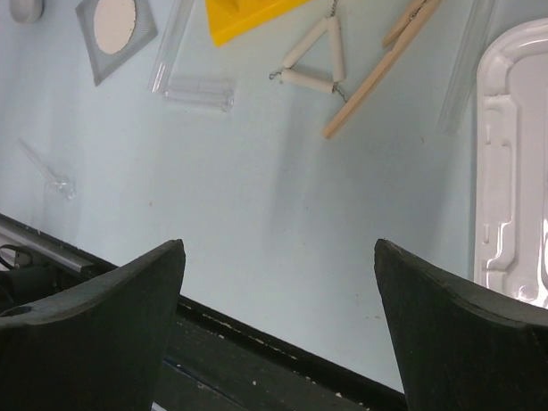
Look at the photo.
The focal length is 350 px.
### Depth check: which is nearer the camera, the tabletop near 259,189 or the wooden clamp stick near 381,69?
It's the wooden clamp stick.

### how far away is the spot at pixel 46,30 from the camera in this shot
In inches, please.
About 20.9 in from the camera.

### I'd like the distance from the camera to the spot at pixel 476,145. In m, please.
Its depth is about 0.258 m.

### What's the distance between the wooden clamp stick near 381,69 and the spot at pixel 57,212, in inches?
About 19.5 in, straight-line.

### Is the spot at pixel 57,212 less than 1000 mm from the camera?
yes

